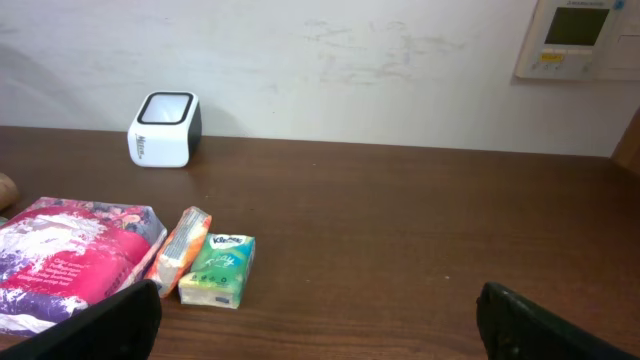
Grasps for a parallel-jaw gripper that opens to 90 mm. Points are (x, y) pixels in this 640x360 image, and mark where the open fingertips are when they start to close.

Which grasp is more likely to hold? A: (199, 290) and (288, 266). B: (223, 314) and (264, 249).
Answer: B

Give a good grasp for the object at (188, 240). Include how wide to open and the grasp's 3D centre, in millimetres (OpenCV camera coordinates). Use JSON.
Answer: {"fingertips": [[148, 283], [221, 233]], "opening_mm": 85, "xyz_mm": [-124, 74, 312]}

